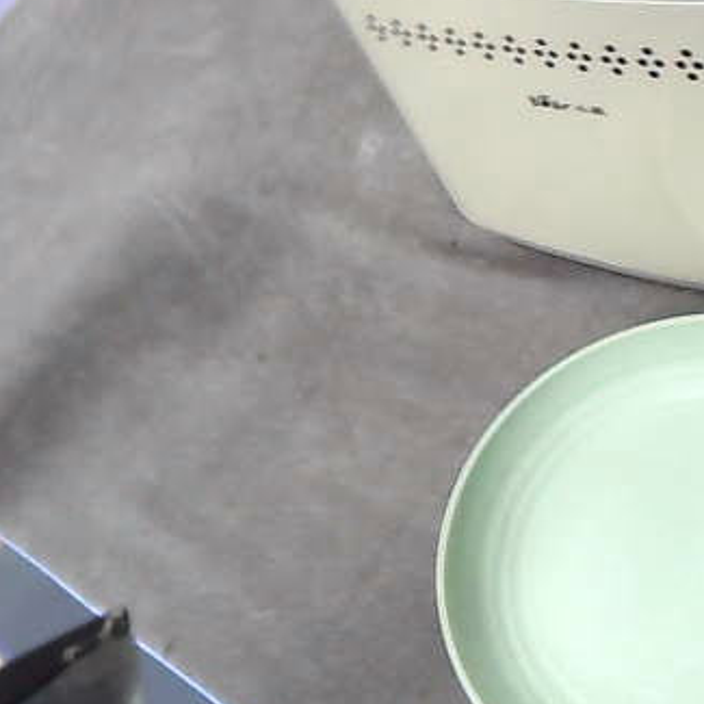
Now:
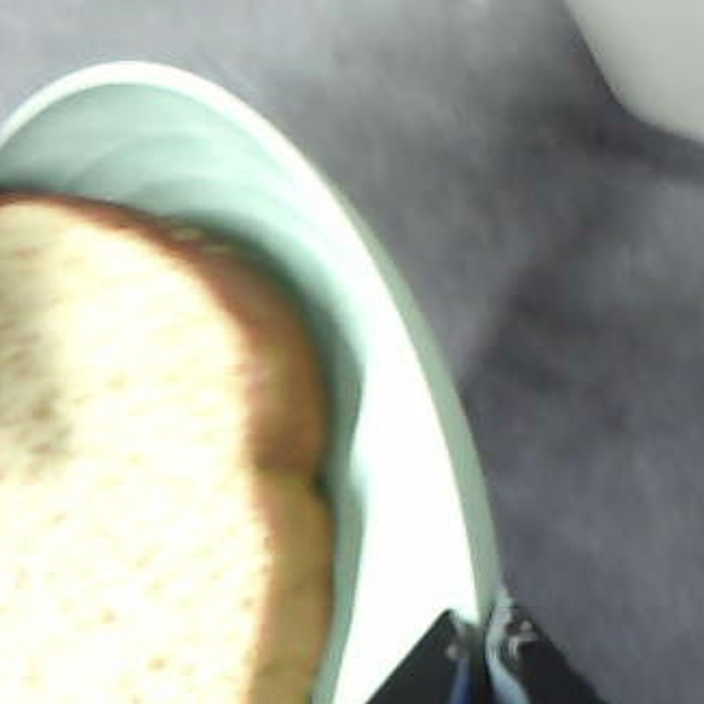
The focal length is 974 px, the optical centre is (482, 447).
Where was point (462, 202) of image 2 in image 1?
[351, 291]
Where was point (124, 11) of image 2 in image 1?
[90, 158]
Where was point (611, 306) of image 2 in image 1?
[457, 359]
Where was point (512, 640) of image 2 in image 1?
on the gripper
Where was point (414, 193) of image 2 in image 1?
[315, 286]
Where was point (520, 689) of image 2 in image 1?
on the gripper
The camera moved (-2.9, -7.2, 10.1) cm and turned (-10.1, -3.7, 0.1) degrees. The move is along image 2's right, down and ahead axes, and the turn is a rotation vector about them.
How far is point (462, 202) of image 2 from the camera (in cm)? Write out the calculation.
Match in image 1: (351, 291)
Lens distortion: small
With the camera's turn undone = (351, 291) rotated by (10.1, 3.7, -0.1) degrees = (410, 110)
Parallax in y = 110 - 202 = -92 px
Pixels from centre = 110 - 447 = -337 px
Depth = (focal length * move down - pixels from centre * move ahead) / parallax = (974 * (-7.2) - (-337) * 10.1) / (-92) = (-7012.8 - (-3403.7)) / (-92) = -3609.1 / (-92) = 39.2 cm
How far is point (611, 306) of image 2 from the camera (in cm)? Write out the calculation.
Match in image 1: (457, 359)
Lens distortion: small
With the camera's turn undone = (457, 359) rotated by (10.1, 3.7, -0.1) degrees = (520, 181)
Parallax in y = 181 - 306 = -125 px
Pixels from centre = 181 - 447 = -266 px
Depth = (focal length * move down - pixels from centre * move ahead) / parallax = (974 * (-7.2) - (-266) * 10.1) / (-125) = (-7012.8 - (-2686.6)) / (-125) = -4326.2 / (-125) = 34.6 cm
